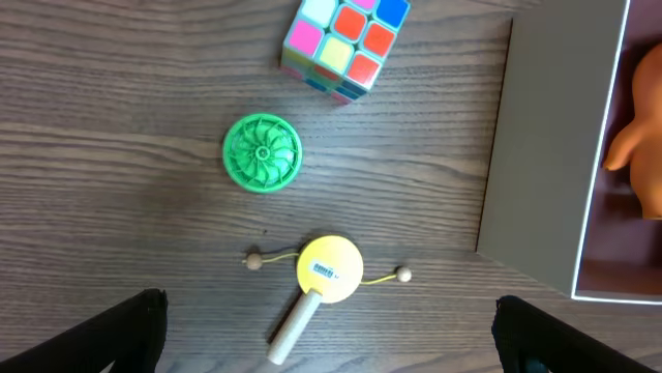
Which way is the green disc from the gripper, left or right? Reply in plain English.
From the hand's current position, the green disc is to the left.

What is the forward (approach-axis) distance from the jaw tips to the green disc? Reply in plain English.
The axial distance from the jaws to the green disc is 5.2 inches.

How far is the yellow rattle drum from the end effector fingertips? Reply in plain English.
Distance from the fingertips to the yellow rattle drum: 6.1 inches.

